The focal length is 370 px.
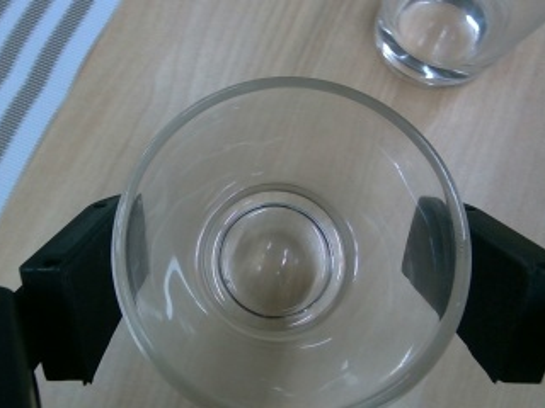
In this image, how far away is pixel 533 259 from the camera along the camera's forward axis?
2.88 inches

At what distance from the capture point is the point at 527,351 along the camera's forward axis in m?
0.07

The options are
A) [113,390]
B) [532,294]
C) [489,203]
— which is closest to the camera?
[532,294]

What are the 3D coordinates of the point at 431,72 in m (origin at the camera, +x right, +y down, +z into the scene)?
(0.080, -0.066, 0.192)

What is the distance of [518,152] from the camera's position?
0.19m

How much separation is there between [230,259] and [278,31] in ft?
0.43

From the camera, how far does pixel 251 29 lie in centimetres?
20.1

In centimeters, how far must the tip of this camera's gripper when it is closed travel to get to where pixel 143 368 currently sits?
10.4

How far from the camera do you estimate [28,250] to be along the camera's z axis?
174mm

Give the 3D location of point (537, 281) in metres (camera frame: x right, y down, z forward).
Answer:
(0.047, 0.014, 0.070)

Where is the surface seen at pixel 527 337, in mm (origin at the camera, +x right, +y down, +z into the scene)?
(48, 25, 73)

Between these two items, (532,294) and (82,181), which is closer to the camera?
(532,294)

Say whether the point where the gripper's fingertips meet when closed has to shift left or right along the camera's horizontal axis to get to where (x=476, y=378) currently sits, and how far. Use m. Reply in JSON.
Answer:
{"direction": "right", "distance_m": 0.089}

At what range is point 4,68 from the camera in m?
0.19

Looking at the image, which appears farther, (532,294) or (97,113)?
(97,113)

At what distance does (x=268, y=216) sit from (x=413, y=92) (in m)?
0.11

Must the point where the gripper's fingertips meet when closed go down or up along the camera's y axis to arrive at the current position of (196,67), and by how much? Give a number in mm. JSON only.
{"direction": "up", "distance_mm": 81}

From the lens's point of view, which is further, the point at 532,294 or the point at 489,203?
the point at 489,203

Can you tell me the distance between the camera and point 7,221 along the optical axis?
0.18 metres

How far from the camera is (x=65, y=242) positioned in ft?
0.23

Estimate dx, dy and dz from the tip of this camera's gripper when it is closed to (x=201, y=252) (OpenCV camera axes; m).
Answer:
(-0.027, 0.010, 0.022)

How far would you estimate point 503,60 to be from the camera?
0.658 ft

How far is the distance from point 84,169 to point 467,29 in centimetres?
21.0

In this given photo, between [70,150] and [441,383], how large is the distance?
0.690ft

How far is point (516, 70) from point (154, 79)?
0.19m

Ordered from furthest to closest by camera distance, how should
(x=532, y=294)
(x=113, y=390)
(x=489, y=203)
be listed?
(x=489, y=203), (x=113, y=390), (x=532, y=294)

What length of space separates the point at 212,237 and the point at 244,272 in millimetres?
19
